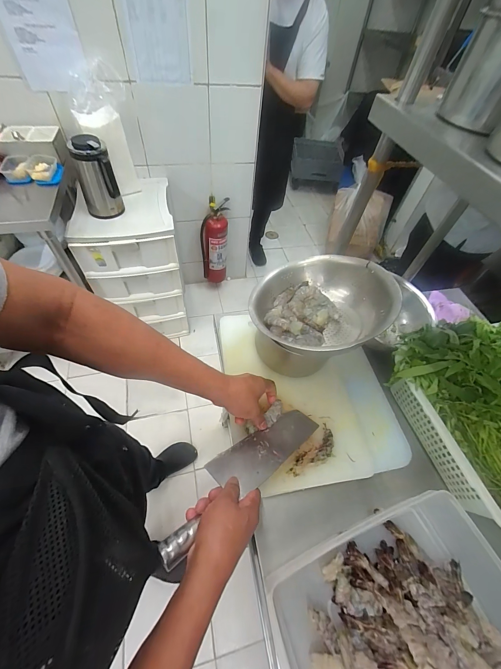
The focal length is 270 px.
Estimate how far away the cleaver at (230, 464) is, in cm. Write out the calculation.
Endpoints: (157, 547), (300, 412)
Physical size ~ 32.5 cm
Size in the image = sqrt((300 - 157)**2 + (547 - 412)**2) = 197 px
Distance from the camera = focal length * physical size / size in the image = 270 * 32.5 / 197 = 44.5 cm
